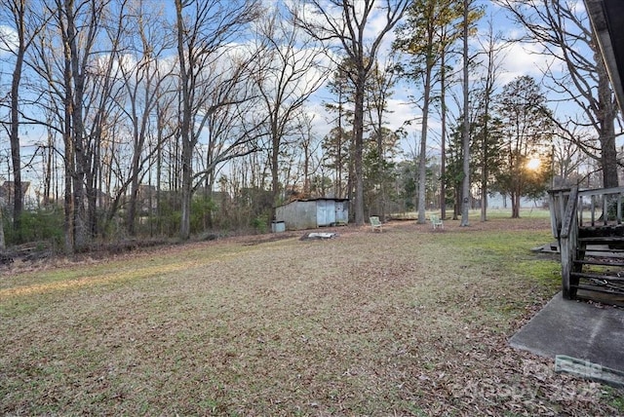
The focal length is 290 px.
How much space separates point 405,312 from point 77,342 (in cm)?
385

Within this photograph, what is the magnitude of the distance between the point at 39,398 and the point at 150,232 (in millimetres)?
15281

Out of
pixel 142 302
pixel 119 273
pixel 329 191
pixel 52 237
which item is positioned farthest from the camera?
pixel 329 191

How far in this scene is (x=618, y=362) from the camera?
2445mm

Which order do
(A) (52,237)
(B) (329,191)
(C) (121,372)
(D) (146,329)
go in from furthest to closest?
(B) (329,191), (A) (52,237), (D) (146,329), (C) (121,372)

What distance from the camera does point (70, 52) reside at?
10.2m

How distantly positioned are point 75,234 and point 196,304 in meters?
8.62

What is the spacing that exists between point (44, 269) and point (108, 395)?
739 centimetres

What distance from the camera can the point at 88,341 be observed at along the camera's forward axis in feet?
10.7

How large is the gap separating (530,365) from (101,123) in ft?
66.4

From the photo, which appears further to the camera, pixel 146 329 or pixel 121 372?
pixel 146 329

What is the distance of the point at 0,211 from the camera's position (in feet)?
34.9

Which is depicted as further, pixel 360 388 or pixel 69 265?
pixel 69 265

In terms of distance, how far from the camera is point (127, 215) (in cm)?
1672

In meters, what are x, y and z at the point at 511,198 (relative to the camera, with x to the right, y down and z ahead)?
(15.69, -0.81, 23.19)

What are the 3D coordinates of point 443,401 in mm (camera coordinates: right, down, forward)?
(976, 1441, 2193)

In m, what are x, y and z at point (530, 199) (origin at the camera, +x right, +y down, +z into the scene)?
(18.26, -0.77, 24.58)

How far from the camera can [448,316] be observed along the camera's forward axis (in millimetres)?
3639

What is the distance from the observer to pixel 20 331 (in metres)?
3.59

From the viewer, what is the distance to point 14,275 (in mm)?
6914

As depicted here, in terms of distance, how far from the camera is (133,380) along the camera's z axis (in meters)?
2.54

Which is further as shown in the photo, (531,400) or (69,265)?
(69,265)

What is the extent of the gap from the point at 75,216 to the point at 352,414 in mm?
11589
